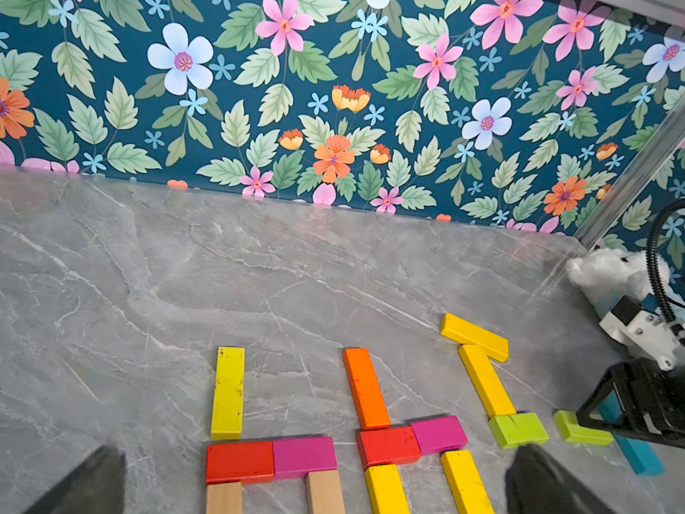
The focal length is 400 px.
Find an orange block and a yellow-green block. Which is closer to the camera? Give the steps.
Orange block: at (365, 386), depth ≈ 44.8 cm
Yellow-green block: at (229, 390), depth ≈ 40.3 cm
Depths: 40.3 < 44.8
Closer: yellow-green block
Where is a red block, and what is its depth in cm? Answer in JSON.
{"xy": [239, 462], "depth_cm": 35.8}
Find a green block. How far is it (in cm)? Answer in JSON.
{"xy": [517, 429], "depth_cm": 45.4}
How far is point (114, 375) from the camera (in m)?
0.399
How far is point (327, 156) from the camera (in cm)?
66.8
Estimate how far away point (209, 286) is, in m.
0.511
